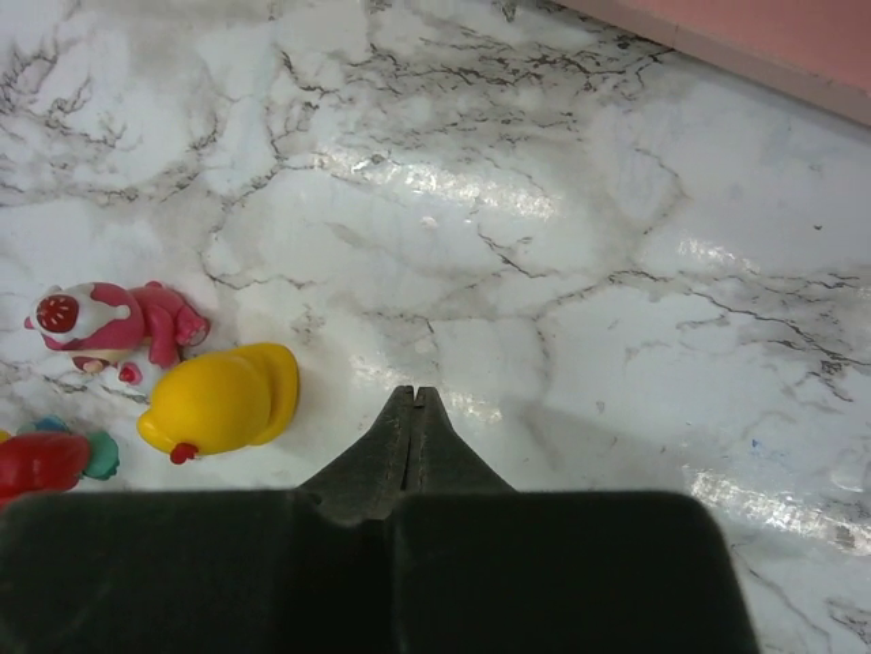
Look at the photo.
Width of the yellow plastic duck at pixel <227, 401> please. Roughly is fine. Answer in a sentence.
The breadth of the yellow plastic duck at pixel <227, 401> is about 4 cm.

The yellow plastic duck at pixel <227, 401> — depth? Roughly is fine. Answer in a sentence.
The estimated depth of the yellow plastic duck at pixel <227, 401> from the camera is 18 cm.

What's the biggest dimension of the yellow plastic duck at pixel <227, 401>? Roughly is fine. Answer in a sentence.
In the real world, the longest dimension of the yellow plastic duck at pixel <227, 401> is about 6 cm.

